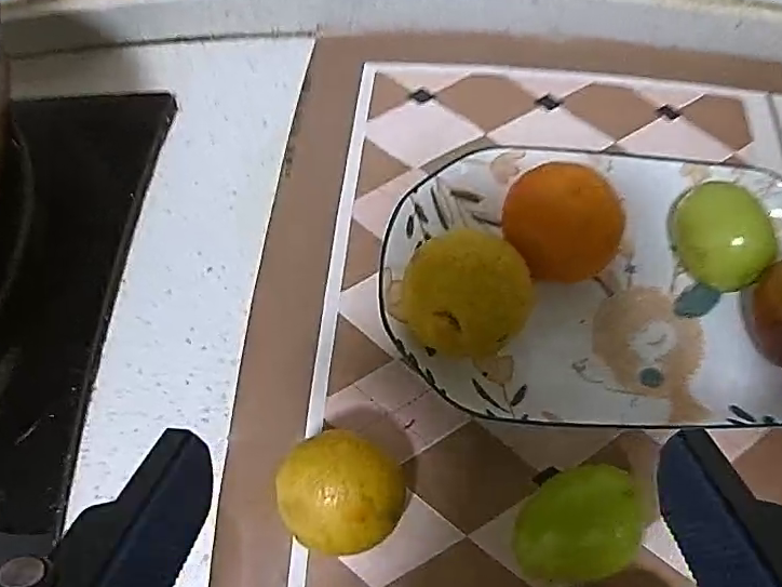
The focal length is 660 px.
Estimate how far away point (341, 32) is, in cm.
45.5
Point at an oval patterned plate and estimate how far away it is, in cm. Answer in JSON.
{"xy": [643, 401], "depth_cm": 31.2}
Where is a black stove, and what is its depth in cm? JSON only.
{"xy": [81, 211], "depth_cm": 38.7}
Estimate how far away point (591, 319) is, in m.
0.343
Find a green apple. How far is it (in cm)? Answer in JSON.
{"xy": [725, 235], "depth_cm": 31.4}
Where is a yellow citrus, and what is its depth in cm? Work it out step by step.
Location: (467, 293)
Opposite edges: (439, 356), (493, 234)
Apparent size = sqrt((493 - 439)**2 + (356 - 234)**2) = 133 px
Real size ~ 6.1 cm
Depth = focal length * real size / apparent size = 660 * 6.1 / 133 = 30.3 cm
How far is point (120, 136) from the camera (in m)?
0.416
